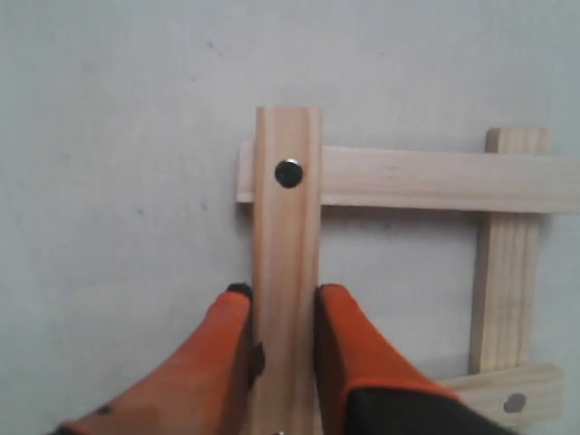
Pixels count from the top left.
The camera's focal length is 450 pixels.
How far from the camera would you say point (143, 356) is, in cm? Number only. 15.3
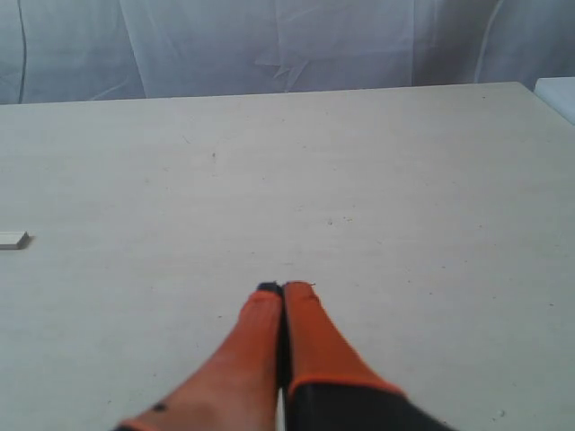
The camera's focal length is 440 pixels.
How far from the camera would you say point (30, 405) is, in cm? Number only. 28.6
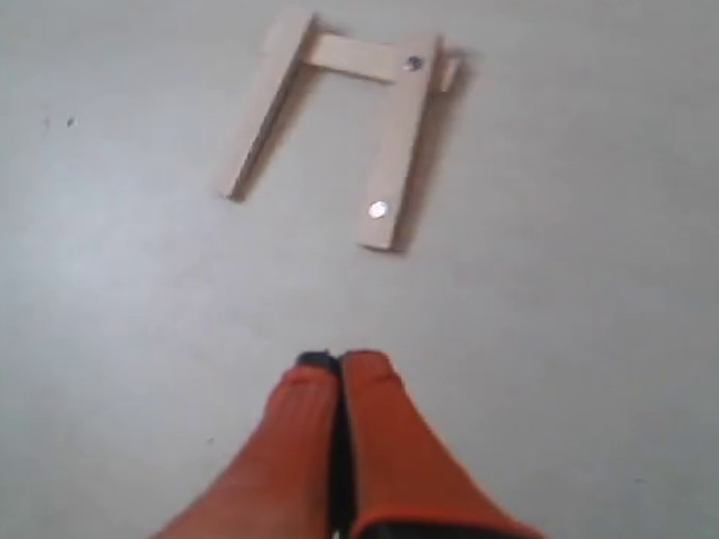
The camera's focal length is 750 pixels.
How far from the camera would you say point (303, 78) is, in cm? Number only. 40.0
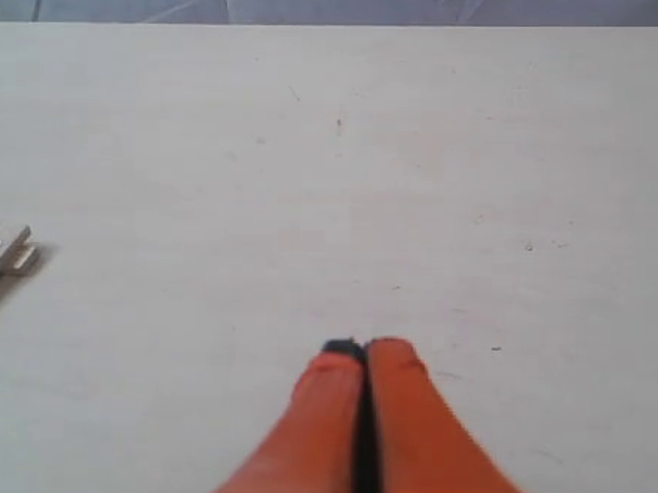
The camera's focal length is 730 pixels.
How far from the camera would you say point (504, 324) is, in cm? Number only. 36.4
